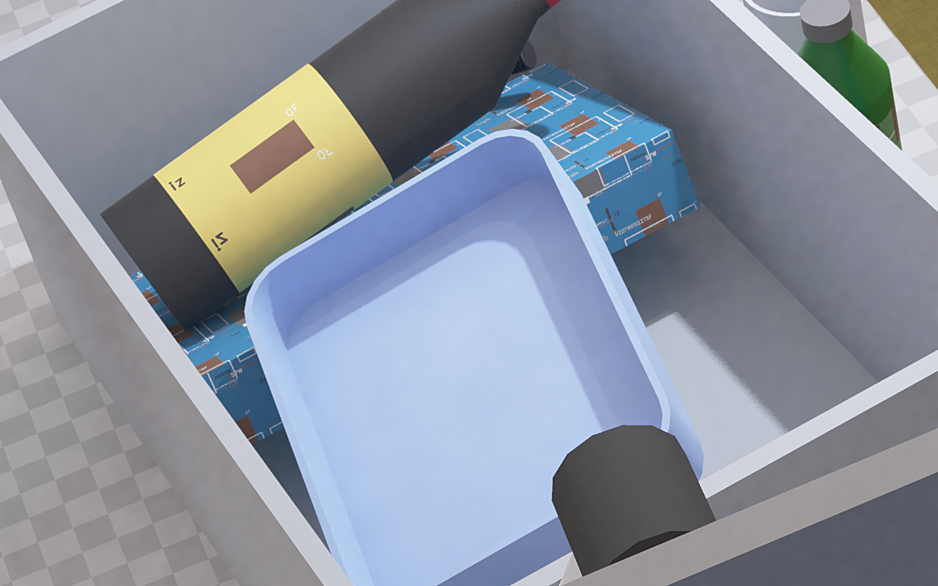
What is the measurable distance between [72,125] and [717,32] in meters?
0.42

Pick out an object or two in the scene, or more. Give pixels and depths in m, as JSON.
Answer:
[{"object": "tray", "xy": [455, 366], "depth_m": 1.876}]

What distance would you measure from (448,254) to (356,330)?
7.0 centimetres

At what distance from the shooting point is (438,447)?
185.0 cm

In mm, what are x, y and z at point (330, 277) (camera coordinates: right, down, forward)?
(-81, -9, 1936)

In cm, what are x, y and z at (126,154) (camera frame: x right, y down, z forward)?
(-21.9, -8.9, 211.1)

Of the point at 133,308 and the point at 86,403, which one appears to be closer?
the point at 133,308

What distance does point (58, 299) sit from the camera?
2115 mm

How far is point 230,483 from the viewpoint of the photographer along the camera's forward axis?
5.871ft

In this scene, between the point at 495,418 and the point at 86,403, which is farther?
the point at 86,403

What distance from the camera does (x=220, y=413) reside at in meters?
1.76

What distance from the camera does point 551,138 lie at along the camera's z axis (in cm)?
206.0

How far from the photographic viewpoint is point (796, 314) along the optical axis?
203.4 centimetres

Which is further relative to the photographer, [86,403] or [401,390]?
[86,403]

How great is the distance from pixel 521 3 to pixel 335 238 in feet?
0.65

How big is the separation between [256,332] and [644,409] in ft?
0.79

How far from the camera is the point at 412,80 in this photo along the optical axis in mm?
1961

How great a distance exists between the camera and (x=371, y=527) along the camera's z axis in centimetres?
184.1
